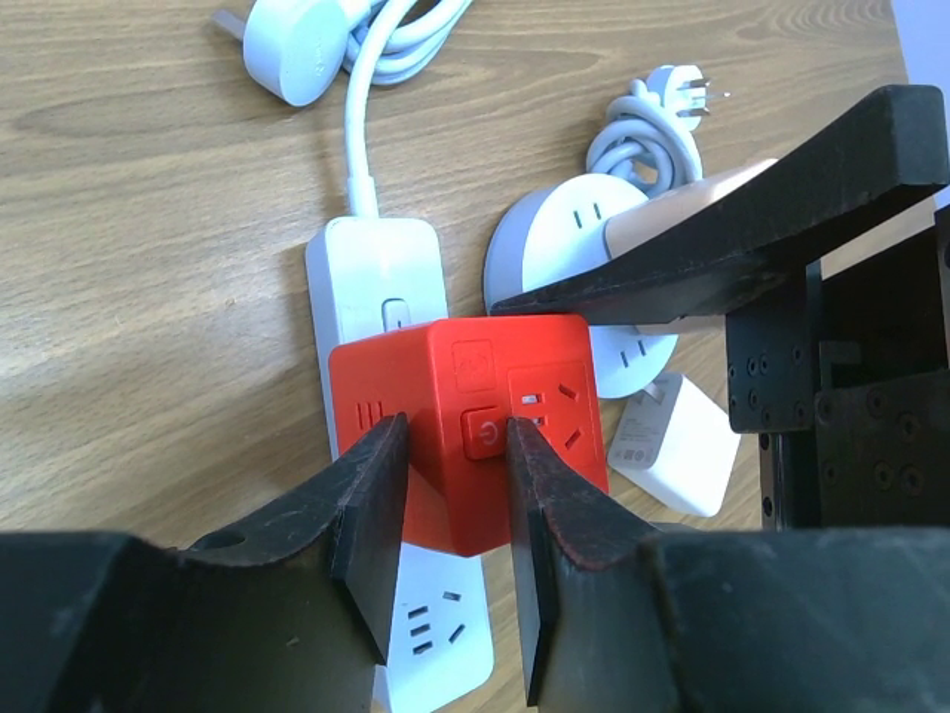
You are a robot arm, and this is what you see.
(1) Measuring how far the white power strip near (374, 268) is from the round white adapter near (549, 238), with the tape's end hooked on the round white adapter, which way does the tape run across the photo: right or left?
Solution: left
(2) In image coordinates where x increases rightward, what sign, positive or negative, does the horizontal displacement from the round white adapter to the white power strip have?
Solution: negative
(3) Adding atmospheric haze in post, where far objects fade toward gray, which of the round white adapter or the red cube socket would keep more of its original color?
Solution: the red cube socket
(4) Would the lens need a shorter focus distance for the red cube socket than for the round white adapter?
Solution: yes
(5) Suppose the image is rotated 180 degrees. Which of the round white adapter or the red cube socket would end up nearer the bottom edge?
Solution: the round white adapter
